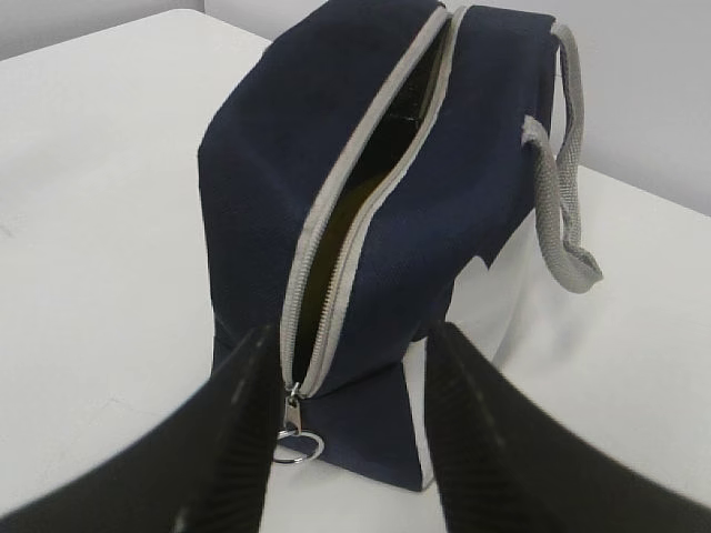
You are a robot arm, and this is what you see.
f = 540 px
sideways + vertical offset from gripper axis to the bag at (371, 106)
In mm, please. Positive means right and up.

+11, +29

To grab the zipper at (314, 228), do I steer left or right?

left

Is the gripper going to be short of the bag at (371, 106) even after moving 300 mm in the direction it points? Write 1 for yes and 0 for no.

0

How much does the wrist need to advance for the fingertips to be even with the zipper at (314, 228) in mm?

88

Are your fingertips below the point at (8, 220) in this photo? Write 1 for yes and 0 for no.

1

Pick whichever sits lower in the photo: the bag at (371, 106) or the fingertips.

the fingertips

